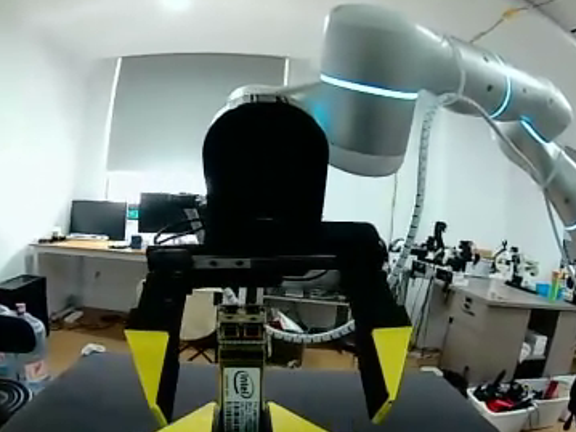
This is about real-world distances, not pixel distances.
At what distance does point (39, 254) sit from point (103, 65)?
204.7cm

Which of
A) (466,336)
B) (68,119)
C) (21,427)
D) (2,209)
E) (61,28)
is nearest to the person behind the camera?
(21,427)

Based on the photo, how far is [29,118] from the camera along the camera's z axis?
2.055 m

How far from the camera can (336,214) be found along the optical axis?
3.031m

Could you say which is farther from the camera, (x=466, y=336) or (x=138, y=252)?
(x=138, y=252)

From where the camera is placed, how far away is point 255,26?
2.468 metres

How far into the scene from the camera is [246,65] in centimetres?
299.6

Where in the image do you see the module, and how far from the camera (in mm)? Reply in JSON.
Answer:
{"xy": [238, 378], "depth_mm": 90}

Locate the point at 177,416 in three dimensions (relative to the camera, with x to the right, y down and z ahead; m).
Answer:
(-0.139, 0.257, 0.362)

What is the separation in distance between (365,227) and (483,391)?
1894 millimetres

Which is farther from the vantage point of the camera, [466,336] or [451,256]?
[451,256]

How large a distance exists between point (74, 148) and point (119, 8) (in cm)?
147.4

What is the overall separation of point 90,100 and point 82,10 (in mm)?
1183

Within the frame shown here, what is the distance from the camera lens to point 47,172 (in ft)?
7.795

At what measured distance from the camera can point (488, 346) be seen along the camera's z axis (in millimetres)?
1564

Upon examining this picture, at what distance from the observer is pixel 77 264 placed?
2829 millimetres

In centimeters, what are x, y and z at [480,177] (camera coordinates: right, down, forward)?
(196.1, -47.0, 303.8)

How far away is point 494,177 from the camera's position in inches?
119.87
